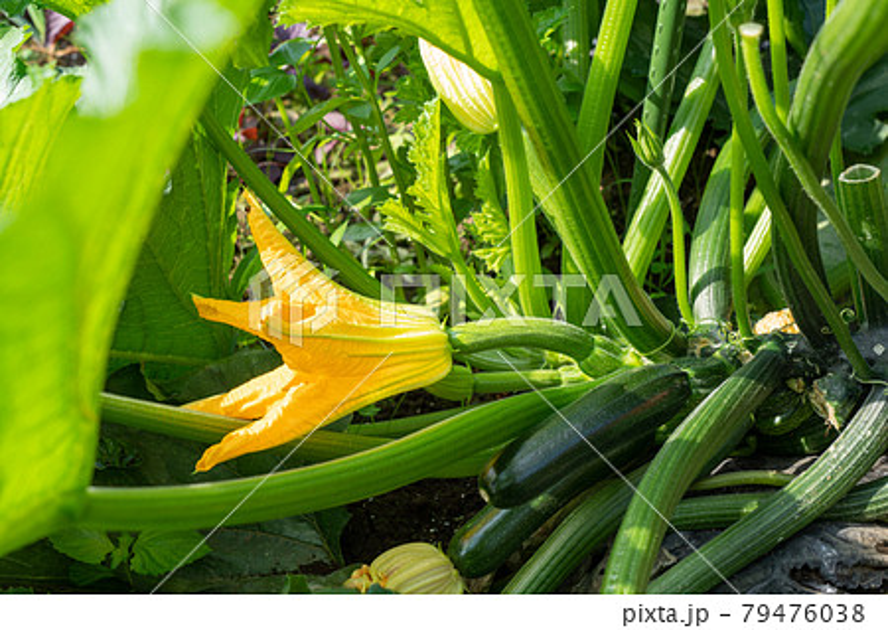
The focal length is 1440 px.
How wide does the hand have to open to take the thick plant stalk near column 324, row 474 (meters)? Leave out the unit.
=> 0.025
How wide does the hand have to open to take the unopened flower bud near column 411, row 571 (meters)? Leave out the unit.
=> 0.033
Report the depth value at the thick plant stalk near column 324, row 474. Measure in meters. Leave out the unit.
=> 0.884
